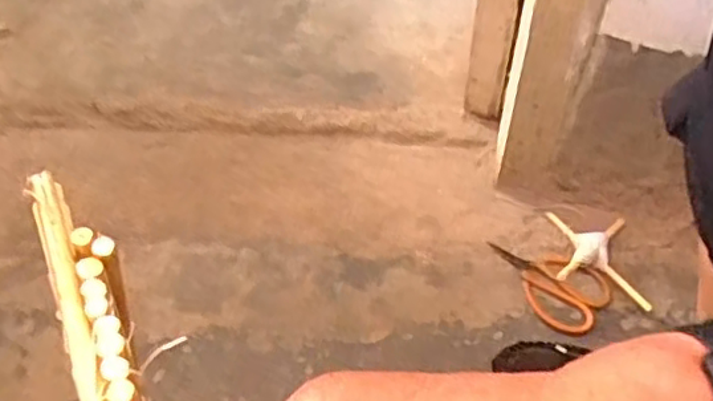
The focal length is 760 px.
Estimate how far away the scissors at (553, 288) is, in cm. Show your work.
Edge pixels: (487, 244), (611, 287)
Actual size across the view ~ 12.7 cm
Apparent size = sqrt((611 - 487)**2 + (287 - 244)**2) = 131 px
Depth = focal length * actual size / apparent size = 760 * 12.7 / 131 = 73.7 cm
